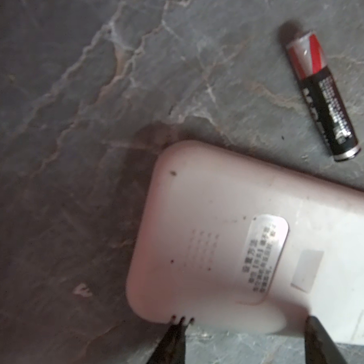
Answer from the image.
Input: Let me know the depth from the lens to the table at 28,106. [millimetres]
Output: 90 millimetres.
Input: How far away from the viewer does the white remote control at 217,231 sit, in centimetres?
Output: 8.2 centimetres.
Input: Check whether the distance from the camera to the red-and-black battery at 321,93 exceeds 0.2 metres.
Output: No.
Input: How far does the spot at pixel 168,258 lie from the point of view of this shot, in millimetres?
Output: 83 millimetres.
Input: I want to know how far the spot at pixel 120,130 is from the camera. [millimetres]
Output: 91 millimetres.
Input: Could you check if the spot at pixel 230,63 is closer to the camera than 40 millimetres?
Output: No.
